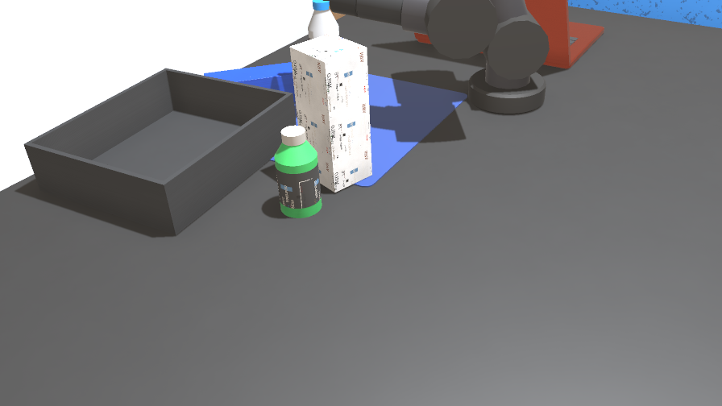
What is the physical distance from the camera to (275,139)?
102.9cm

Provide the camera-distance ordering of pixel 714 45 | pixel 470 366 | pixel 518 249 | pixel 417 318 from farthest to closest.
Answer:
1. pixel 714 45
2. pixel 518 249
3. pixel 417 318
4. pixel 470 366

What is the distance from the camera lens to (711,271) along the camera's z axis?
777mm

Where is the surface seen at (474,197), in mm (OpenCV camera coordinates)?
(151, -7, 923)

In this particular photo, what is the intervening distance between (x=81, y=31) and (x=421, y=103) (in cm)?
72.6

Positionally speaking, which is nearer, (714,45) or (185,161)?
(185,161)

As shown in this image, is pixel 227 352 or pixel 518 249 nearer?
pixel 227 352

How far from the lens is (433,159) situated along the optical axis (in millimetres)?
1011

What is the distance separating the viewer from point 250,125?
96.4 cm

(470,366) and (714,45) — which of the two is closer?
(470,366)

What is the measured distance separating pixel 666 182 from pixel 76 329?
0.762 metres

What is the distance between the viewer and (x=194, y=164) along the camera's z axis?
87.8cm

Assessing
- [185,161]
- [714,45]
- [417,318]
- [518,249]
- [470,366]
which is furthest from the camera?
[714,45]

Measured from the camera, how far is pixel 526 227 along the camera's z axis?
33.93 inches

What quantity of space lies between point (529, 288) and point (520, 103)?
42.9 cm

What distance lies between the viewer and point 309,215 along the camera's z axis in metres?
0.902

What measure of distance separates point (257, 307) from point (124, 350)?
0.144 metres

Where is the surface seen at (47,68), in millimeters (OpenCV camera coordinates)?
(-615, -265, 1355)

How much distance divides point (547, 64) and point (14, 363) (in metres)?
0.994

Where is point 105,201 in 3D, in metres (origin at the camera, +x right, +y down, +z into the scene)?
(-0.338, -0.002, 0.916)

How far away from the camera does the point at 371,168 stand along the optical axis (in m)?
0.971

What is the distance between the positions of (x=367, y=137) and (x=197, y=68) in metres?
0.879

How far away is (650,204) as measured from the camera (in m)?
0.892
